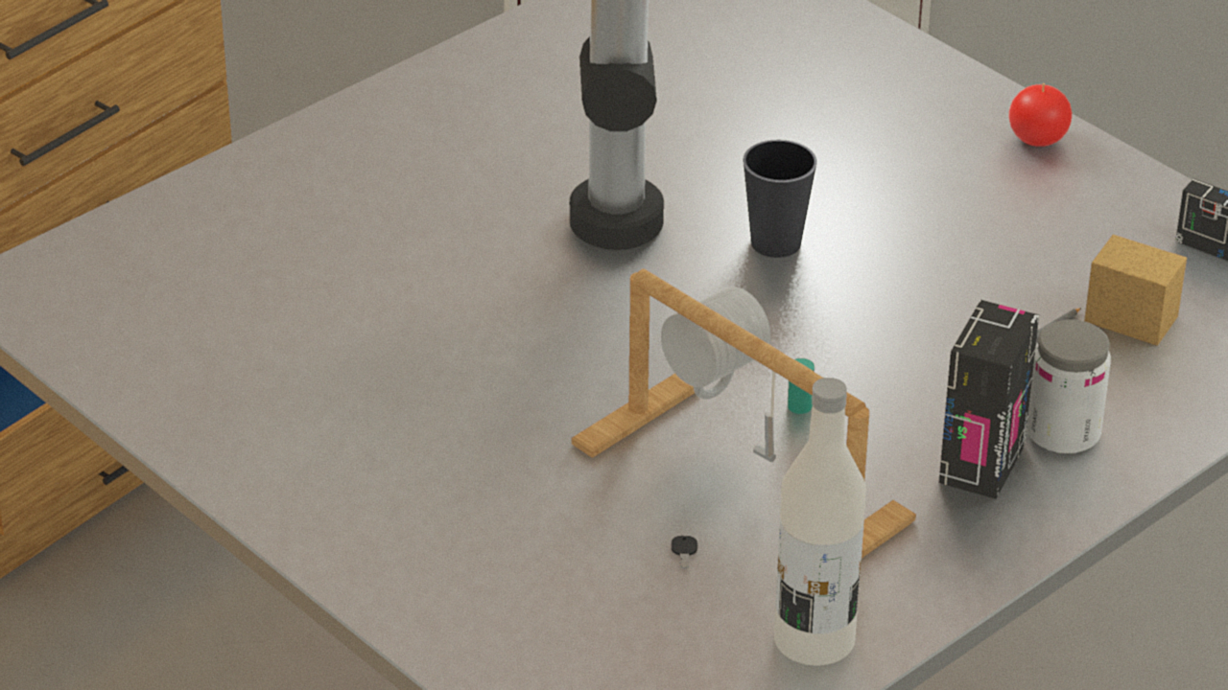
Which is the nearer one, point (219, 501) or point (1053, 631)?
point (219, 501)

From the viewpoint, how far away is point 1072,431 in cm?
322.9

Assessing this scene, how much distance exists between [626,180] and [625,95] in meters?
0.121

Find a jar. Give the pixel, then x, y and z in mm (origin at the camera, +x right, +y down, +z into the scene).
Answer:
(1069, 386), at (447, 41, 3194)

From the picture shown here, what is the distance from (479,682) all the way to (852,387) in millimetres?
570

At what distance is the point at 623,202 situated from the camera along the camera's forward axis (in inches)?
137.84

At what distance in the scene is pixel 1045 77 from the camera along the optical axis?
5.496m

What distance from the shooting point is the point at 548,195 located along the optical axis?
11.796 feet

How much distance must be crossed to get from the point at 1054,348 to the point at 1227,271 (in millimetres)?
385

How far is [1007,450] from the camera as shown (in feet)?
10.462

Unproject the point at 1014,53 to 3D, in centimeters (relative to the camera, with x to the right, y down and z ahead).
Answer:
(68.5, -49.9, 555.3)

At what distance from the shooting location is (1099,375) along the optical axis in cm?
319.5

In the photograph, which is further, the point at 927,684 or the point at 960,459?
the point at 927,684

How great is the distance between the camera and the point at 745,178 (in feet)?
11.362

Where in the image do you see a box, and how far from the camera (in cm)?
(1135, 289), 336.5 cm

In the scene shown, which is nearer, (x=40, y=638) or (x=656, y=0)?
(x=656, y=0)

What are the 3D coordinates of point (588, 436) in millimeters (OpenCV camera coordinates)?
(-25, 92, 3252)

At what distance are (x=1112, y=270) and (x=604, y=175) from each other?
1.800ft

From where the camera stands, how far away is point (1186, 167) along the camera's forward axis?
17.359ft
